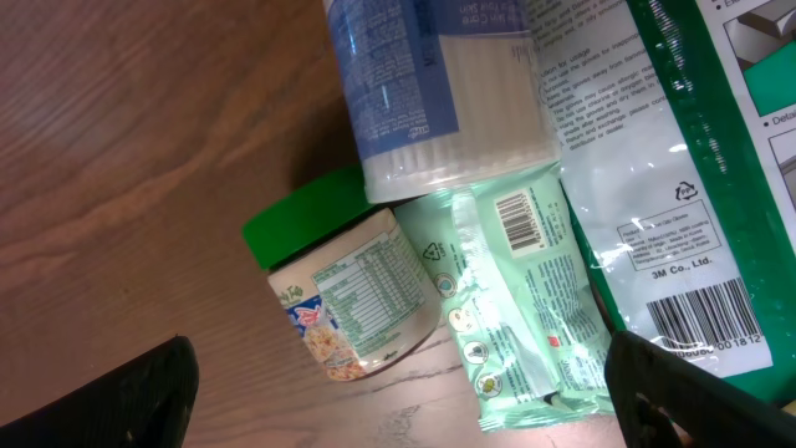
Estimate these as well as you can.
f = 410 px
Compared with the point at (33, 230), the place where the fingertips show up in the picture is lower.
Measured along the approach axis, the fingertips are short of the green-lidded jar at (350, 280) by 6.8 centimeters.
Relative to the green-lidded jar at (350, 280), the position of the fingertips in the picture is lower.
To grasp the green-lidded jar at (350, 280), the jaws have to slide left.
